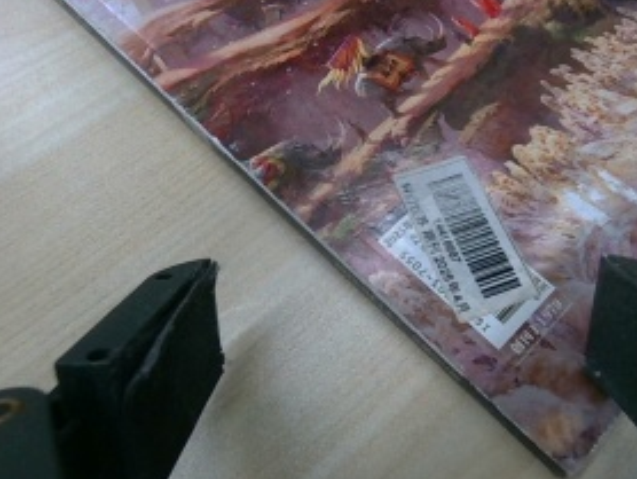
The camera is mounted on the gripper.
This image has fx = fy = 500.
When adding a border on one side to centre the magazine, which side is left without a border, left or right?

left

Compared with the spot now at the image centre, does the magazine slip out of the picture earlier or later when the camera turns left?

earlier

